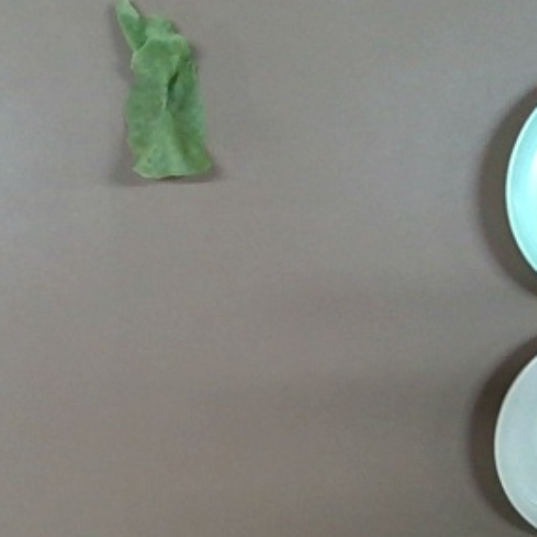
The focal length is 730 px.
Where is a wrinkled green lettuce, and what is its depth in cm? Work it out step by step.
Pixel: (165, 109)
Edge pixels: (149, 17), (173, 176)
Apparent size = √((173 − 149)² + (176 − 17)²) = 161 px
Actual size ≈ 13.3 cm
Depth = focal length × actual size / apparent size = 730 × 13.3 / 161 = 60.3 cm
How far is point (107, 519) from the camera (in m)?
0.644
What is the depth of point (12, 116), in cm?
59.5
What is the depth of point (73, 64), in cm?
58.9
